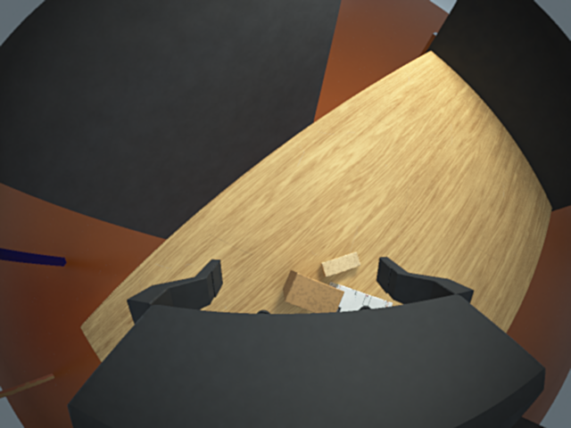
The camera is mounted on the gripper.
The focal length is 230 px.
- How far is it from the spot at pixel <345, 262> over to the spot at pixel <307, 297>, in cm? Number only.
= 13
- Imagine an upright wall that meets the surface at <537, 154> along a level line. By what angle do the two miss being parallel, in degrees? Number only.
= 0
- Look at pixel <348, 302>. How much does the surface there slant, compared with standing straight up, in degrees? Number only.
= 90
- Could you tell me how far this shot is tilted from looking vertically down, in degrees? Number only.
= 13
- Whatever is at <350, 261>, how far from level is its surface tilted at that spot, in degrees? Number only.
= 0
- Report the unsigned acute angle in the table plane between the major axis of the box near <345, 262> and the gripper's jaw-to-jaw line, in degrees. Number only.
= 16
